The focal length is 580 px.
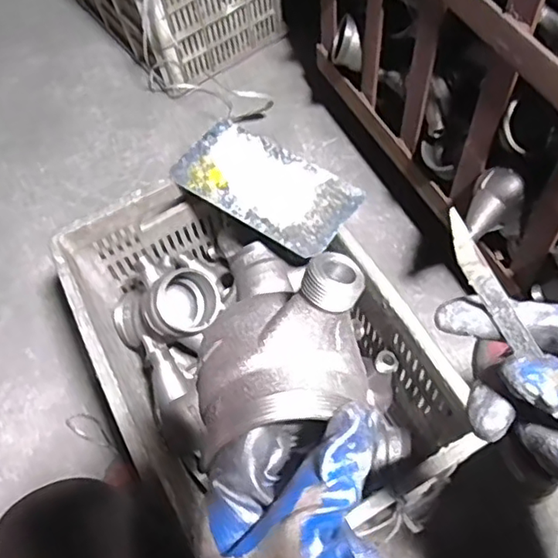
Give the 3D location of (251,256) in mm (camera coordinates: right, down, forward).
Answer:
(-35, -29, 731)

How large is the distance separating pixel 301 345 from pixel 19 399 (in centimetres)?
78.3

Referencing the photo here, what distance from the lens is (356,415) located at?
0.229 m

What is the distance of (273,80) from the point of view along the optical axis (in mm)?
1215

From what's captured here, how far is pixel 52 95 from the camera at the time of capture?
4.078 ft

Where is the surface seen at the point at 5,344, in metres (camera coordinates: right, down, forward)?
(-0.451, 0.108, 0.960)

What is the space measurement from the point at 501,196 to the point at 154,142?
0.709 meters

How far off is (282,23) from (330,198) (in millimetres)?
690

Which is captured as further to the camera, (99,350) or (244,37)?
(244,37)

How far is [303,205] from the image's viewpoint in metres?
0.716

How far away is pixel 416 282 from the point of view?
38.13 inches

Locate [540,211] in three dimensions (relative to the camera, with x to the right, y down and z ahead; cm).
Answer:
(30.7, -7.9, 68.1)

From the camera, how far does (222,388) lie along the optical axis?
25.9cm

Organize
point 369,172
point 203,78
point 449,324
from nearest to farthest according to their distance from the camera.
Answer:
point 449,324
point 369,172
point 203,78

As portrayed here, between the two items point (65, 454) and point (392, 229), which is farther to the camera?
point (392, 229)

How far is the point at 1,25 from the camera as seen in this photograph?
54.12 inches

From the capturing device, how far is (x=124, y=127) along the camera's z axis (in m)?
1.181

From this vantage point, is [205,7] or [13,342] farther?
[205,7]

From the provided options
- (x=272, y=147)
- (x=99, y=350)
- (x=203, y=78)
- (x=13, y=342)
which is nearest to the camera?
(x=99, y=350)

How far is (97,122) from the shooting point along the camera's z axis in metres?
1.186

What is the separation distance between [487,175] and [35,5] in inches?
47.55

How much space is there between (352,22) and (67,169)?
60.5 centimetres

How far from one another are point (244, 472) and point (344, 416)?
4.6cm
